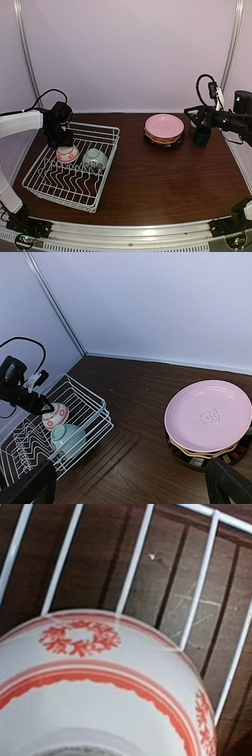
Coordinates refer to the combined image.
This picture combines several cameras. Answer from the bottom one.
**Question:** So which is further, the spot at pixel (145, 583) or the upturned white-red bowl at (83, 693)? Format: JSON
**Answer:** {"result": "spot at pixel (145, 583)"}

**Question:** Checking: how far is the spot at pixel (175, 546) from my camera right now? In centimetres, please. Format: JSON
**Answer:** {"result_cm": 17}

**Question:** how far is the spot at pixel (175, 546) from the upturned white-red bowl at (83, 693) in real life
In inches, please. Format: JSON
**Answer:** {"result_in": 4}

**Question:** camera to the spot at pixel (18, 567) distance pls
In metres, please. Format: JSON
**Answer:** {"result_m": 0.17}

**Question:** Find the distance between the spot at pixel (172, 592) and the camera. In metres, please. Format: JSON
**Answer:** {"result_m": 0.18}

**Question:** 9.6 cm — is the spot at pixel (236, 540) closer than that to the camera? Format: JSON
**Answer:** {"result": false}

